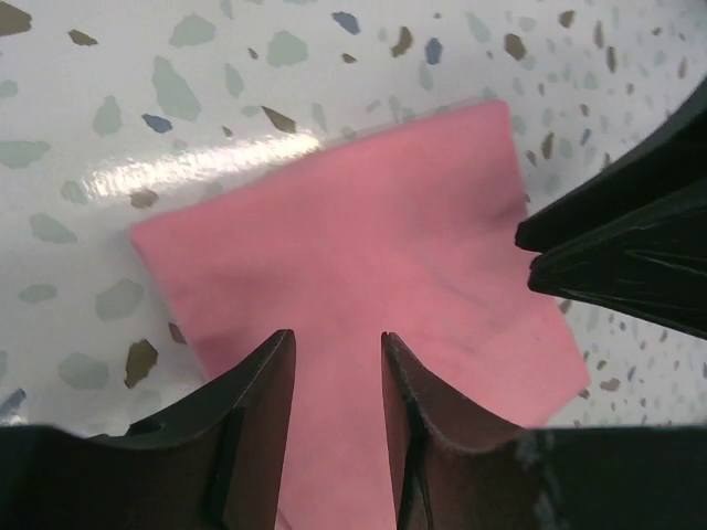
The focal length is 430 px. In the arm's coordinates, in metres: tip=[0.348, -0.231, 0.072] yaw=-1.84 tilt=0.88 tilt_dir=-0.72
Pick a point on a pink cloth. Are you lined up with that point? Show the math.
Pink cloth: at (381, 232)
Going straight down, the gripper lands at: (286, 315)
Offset right in the image ~ 0.052 m
Offset up in the image ~ 0.038 m
Image right, in the arm's axes = (cos(yaw), sin(yaw)) = (cos(-1.84), sin(-1.84)) = (-0.266, -0.964)
Image up, in the arm's axes = (-sin(yaw), cos(yaw)) = (0.964, -0.266)
Move = offset right * image right + offset up * image up = 0.052 * (-0.266, -0.964) + 0.038 * (0.964, -0.266) = (0.023, -0.060) m
New position = tip + move = (0.348, -0.231) + (0.023, -0.060) = (0.371, -0.291) m
Length of the move = sqrt(0.023**2 + (-0.060)**2) = 0.064 m
Lined up (within 0.02 m)? 0.064 >= 0.02, so no
